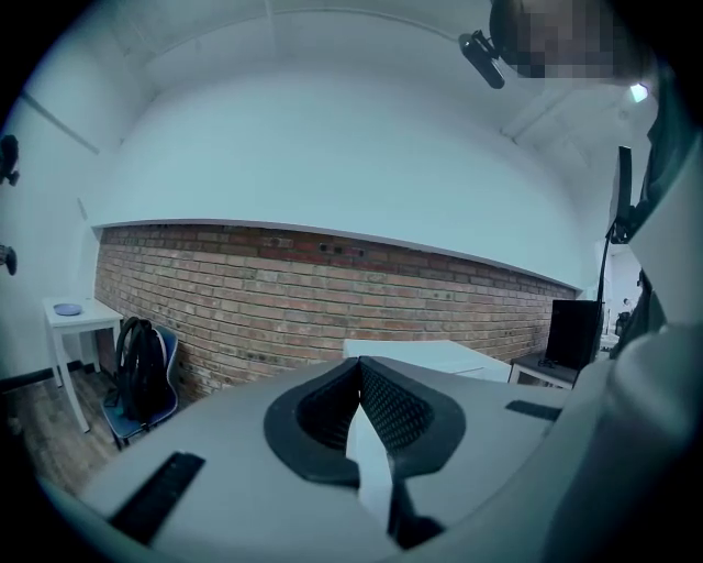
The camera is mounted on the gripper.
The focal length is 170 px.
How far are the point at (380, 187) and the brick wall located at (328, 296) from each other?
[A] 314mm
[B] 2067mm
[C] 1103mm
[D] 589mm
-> [D] 589mm
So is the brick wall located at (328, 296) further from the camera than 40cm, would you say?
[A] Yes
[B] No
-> [A] Yes
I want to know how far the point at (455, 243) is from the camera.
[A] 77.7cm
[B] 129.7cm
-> [A] 77.7cm
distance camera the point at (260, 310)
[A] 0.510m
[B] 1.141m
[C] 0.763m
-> [C] 0.763m
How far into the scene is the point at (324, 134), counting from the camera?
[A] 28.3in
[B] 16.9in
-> [A] 28.3in
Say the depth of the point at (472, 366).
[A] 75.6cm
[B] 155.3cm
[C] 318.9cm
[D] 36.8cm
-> [D] 36.8cm
